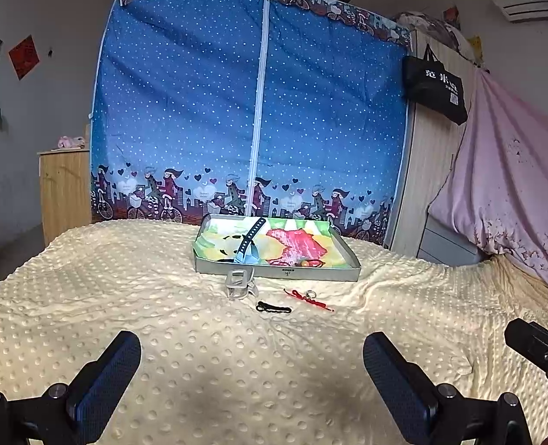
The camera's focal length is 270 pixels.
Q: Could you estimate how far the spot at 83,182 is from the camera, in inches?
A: Estimated at 47.3 in.
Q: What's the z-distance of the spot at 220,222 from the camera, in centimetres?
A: About 72.6 cm.
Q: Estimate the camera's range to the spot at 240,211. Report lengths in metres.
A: Estimated at 1.169 m.
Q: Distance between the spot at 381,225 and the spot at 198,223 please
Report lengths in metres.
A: Somewhere around 0.932 m.
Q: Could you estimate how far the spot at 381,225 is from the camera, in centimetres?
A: Roughly 135.3 cm.
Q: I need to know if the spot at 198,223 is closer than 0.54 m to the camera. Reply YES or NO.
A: NO
